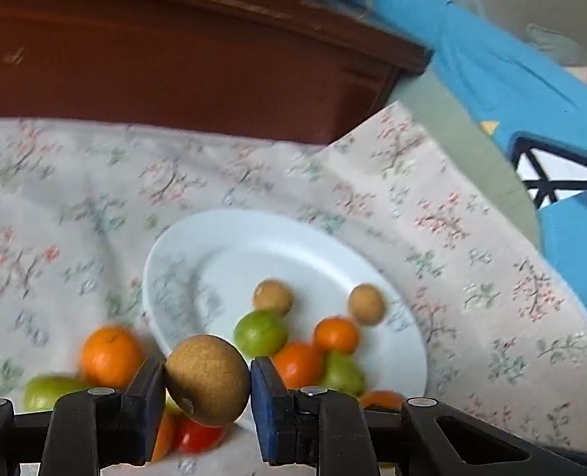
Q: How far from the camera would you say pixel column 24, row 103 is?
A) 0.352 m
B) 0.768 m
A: A)
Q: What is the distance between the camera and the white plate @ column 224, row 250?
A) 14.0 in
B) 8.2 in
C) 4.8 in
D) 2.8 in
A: A)
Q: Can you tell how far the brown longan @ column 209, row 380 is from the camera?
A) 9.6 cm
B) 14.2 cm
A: B)
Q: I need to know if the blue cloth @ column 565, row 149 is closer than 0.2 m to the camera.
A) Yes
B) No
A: B)
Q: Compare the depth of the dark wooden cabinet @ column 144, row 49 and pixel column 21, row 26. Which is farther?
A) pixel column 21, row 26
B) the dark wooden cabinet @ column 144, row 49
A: B)
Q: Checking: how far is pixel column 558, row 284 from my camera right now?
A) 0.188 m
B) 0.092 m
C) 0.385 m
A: C)
